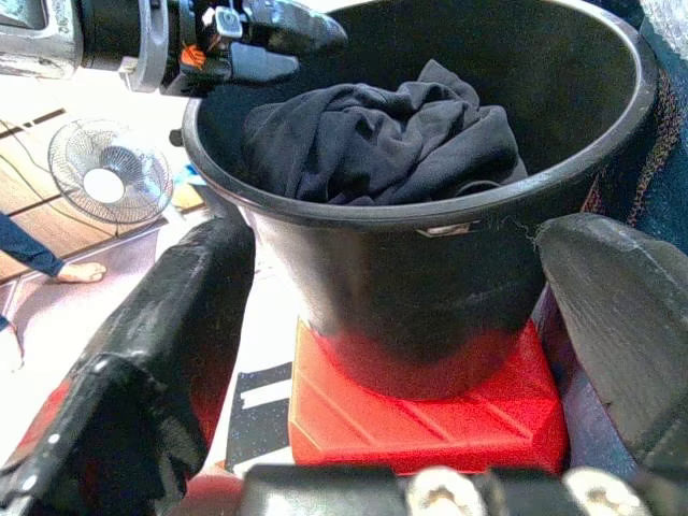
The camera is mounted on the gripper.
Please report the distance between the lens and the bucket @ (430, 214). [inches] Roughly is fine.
Close to 8 in.
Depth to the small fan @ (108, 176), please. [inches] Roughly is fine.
It's about 48 in away.
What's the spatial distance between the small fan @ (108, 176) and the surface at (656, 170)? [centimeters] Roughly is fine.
Around 130 cm, point to point.
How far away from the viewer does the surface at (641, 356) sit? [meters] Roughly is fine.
Maybe 0.07 m.
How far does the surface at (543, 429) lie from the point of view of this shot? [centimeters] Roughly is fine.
Somewhere near 40 cm.
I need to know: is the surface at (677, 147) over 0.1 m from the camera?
Yes.
